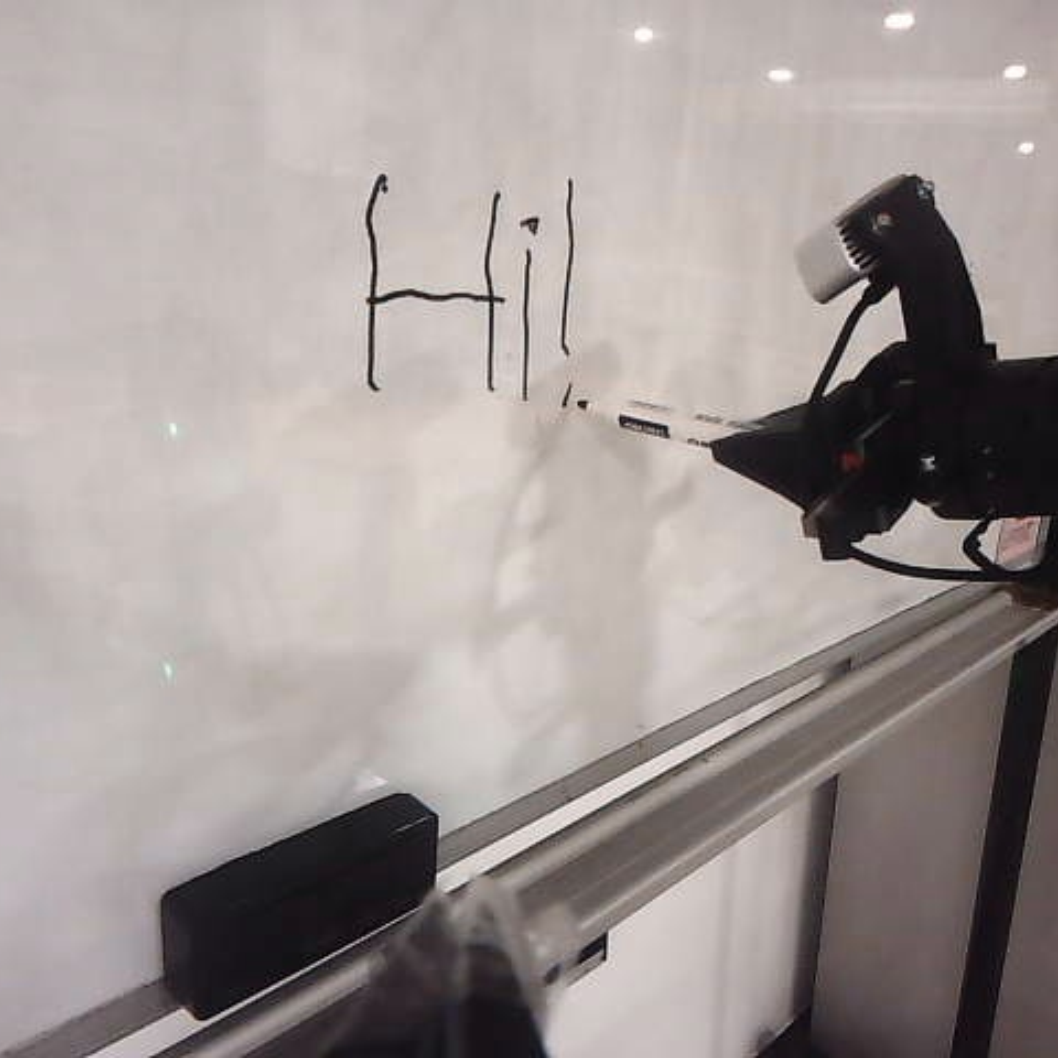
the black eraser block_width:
56 mm.
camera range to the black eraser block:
426 mm.
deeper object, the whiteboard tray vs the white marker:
The whiteboard tray.
